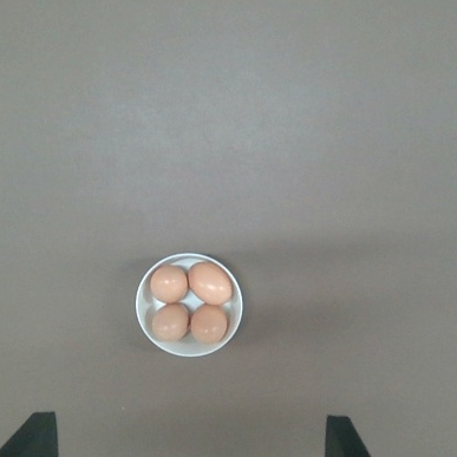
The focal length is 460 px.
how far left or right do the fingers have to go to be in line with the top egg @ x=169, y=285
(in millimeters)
left by 48 millimeters
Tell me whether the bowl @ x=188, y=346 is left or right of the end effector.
left
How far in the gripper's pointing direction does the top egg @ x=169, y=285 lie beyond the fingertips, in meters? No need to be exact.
0.34 meters
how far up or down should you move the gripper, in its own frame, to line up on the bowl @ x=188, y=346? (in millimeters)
down by 80 millimeters
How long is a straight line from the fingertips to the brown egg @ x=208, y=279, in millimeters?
351 millimeters
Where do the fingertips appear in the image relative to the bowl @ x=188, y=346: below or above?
below
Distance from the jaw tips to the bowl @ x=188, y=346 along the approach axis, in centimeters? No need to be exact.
35 centimeters
